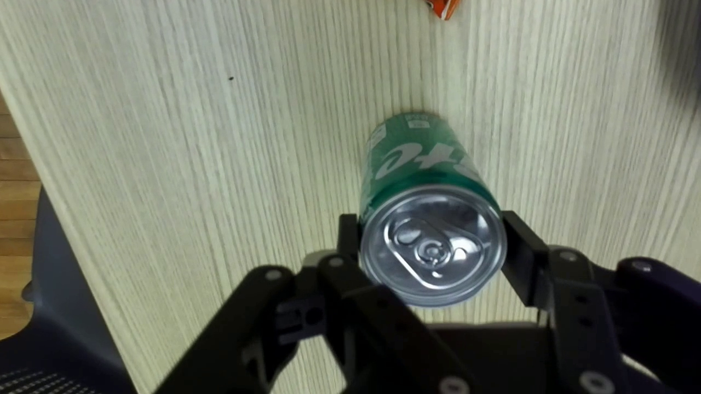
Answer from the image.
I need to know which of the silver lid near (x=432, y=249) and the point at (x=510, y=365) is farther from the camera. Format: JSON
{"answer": "silver lid near (x=432, y=249)"}

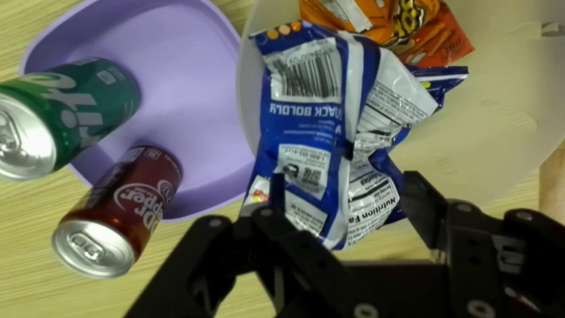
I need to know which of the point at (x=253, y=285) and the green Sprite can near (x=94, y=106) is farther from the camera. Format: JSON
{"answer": "point at (x=253, y=285)"}

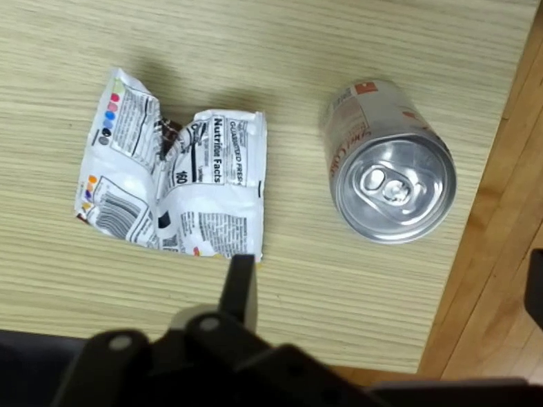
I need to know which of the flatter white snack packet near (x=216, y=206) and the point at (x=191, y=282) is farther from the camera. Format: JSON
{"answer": "point at (x=191, y=282)"}

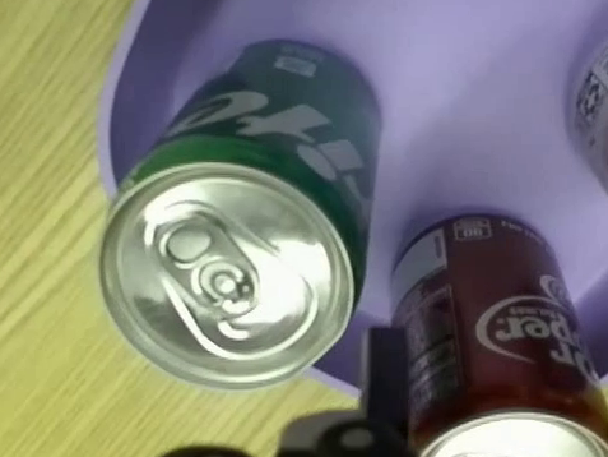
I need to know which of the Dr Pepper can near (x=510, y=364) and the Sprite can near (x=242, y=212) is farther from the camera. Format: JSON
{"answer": "Dr Pepper can"}

